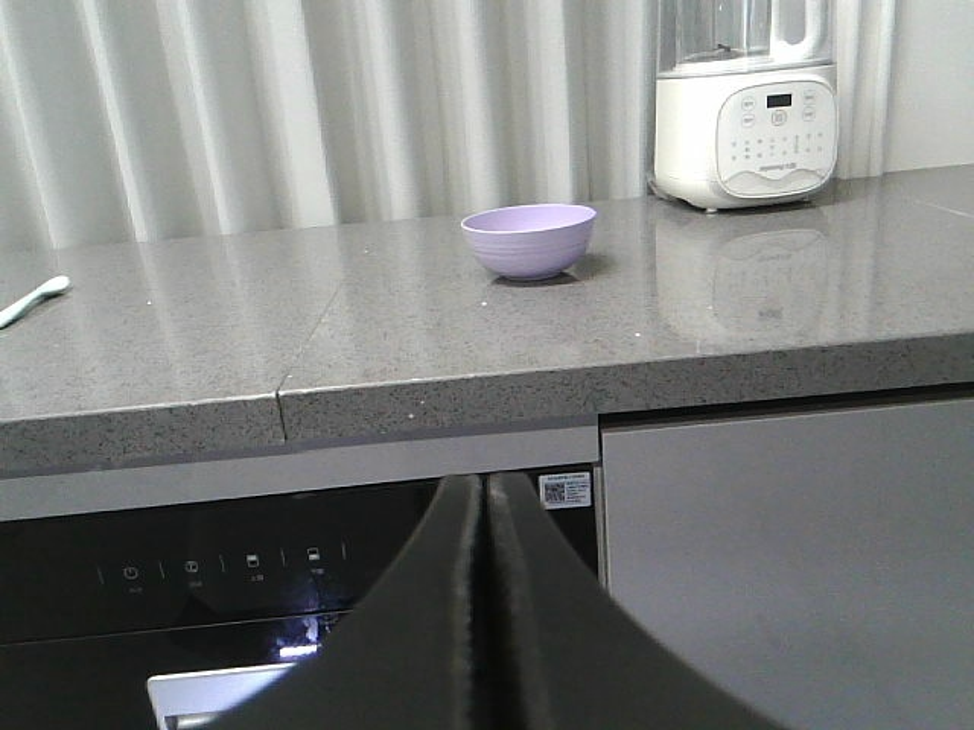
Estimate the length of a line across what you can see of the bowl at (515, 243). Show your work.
Physical span ≈ 11.4 cm
Endpoints: (471, 247), (589, 237)
Apparent span = √((589 − 471)² + (247 − 237)²) = 118 px
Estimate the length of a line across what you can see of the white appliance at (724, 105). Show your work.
Physical span ≈ 21.7 cm
Endpoints: (656, 105), (836, 105)
Apparent span = 836 − 656 = 180 px
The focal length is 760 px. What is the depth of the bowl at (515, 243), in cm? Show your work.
Depth = focal length × physical span / apparent span = 760 × 11.4 / 118 = 73.4 cm
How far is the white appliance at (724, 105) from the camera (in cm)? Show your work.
Depth = focal length × physical span / apparent span = 760 × 21.7 / 180 = 91.6 cm
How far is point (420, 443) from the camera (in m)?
0.56
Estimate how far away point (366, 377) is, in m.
0.55
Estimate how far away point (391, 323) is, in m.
0.66
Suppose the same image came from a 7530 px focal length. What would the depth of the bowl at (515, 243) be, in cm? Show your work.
Depth = focal length × physical span / apparent span = 7530 × 11.4 / 118 = 727.5 cm
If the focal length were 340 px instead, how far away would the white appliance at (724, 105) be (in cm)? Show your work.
Depth = focal length × physical span / apparent span = 340 × 21.7 / 180 = 41.0 cm
